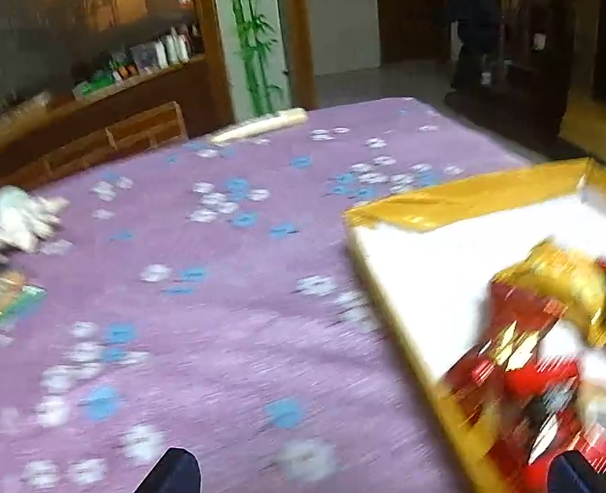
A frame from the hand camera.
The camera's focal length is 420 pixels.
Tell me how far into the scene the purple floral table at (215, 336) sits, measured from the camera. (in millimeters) 273
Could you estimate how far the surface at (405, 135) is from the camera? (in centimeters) 51.6
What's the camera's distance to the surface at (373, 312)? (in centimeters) 26.9
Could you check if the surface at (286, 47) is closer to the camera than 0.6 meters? no
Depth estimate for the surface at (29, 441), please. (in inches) 8.6
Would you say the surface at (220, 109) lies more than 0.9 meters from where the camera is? yes
